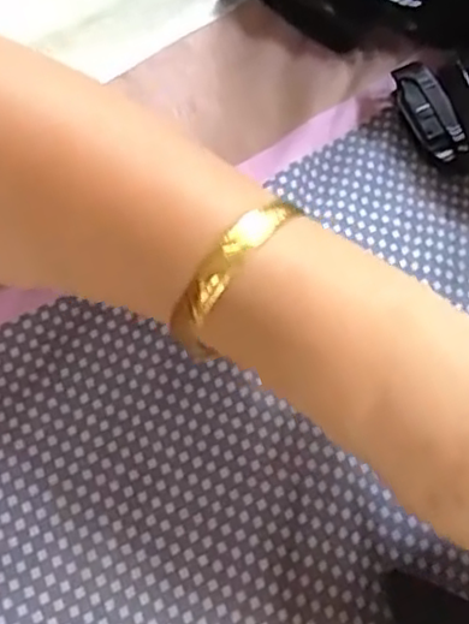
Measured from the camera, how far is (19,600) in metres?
0.241

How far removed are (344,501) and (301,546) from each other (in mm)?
19

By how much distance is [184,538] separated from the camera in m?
0.247

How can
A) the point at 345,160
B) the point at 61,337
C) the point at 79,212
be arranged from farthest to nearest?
the point at 345,160
the point at 61,337
the point at 79,212

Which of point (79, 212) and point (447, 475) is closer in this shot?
point (447, 475)

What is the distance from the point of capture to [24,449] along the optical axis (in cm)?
25.9

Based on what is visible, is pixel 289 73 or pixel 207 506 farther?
pixel 289 73

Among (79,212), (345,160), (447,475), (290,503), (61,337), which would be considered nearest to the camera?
(447,475)

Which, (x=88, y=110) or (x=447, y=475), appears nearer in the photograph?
(x=447, y=475)

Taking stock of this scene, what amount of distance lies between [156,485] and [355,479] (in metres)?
0.064

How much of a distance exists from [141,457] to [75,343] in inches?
1.83

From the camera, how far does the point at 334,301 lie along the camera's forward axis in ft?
0.673

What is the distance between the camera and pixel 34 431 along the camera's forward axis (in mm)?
261

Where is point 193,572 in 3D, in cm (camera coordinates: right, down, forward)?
(-1.2, 8.0, 24.2)

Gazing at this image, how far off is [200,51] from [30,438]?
6.88 inches

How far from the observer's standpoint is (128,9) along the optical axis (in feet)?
1.150

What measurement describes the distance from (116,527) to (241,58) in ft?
0.642

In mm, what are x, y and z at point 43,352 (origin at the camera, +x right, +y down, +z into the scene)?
(-65, 14, 272)

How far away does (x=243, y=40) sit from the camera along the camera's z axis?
332 mm

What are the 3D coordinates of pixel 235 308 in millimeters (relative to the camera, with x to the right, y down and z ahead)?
(0, -1, 209)

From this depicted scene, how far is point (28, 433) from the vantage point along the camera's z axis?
26.0cm

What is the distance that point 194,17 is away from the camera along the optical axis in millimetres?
347

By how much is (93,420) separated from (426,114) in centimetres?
17.1
